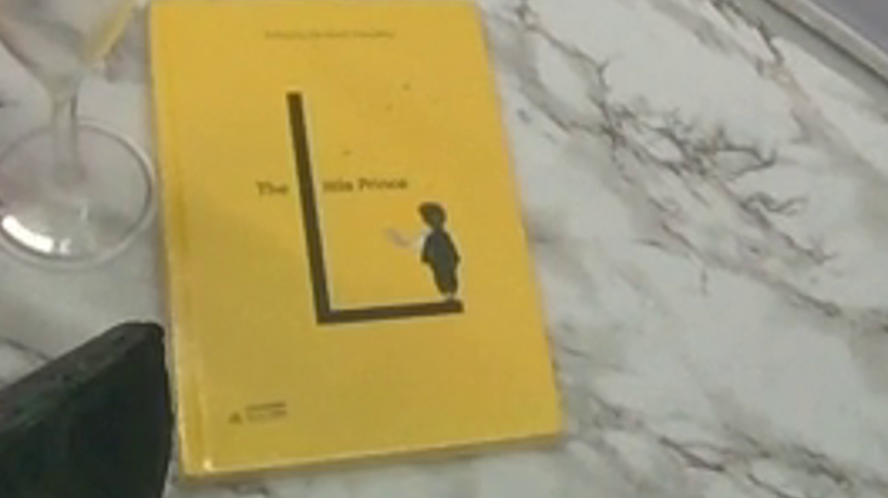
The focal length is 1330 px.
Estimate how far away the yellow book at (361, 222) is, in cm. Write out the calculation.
Physical span ≈ 14.8 cm
Opposite edges: (165, 239), (521, 209)
Apparent span = sqrt((521 - 165)^2 + (239 - 209)^2) = 357 px
Distance = focal length * physical span / apparent span = 1330 * 14.8 / 357 = 55.1 cm
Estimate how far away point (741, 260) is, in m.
0.62
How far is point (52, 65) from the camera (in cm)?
42.8
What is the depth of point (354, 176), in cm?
56.4
